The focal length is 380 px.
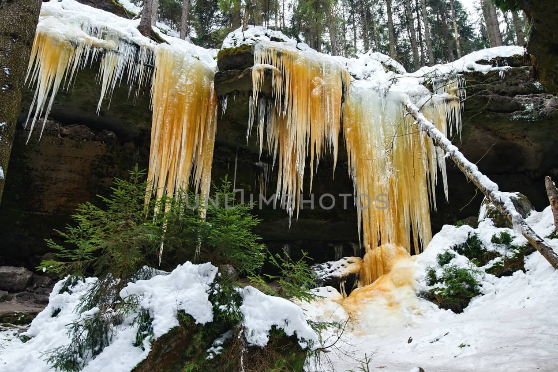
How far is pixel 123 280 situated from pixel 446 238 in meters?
6.21

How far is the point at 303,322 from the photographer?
3135 millimetres

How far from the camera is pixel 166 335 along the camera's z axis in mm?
2833

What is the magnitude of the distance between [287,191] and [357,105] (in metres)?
3.12

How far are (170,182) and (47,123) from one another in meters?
3.12

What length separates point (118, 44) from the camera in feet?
24.7

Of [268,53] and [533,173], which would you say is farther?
[533,173]

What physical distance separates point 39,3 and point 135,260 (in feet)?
7.15

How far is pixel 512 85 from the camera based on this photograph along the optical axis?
875 centimetres

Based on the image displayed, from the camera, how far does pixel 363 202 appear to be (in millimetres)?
8997

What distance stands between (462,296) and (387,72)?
6129mm

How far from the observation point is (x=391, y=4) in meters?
20.0

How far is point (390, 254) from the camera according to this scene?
8.31 metres

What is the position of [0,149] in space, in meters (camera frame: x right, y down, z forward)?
(-1.88, -0.24, 2.61)

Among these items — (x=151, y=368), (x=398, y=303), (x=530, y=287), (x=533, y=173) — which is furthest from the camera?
(x=533, y=173)

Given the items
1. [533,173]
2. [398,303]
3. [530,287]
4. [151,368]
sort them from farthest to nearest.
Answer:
[533,173] > [398,303] > [530,287] > [151,368]

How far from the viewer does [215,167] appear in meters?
9.77

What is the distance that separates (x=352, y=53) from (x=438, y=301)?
1708 cm

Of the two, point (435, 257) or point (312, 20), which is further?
point (312, 20)

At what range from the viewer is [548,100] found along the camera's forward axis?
8737mm

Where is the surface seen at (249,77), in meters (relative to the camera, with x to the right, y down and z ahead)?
(-0.60, -2.21, 7.91)

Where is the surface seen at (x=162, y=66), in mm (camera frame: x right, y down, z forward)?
(-2394, -2449, 7953)

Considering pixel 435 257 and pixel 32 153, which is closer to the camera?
pixel 435 257
